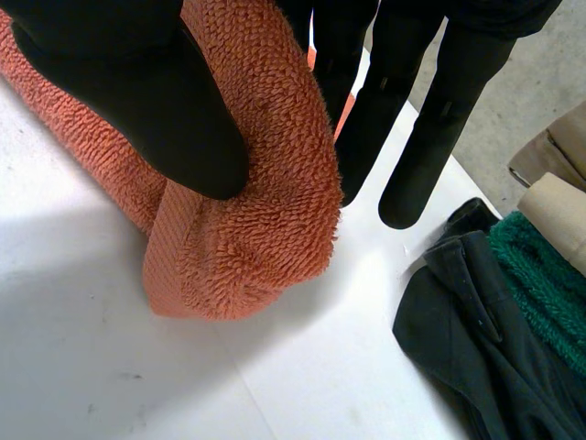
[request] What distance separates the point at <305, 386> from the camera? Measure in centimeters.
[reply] 14.7
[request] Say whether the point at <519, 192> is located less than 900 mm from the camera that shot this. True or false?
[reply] True
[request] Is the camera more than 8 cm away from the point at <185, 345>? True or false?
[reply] True
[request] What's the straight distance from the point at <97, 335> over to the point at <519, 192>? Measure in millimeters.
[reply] 590
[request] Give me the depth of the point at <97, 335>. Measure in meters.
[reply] 0.110
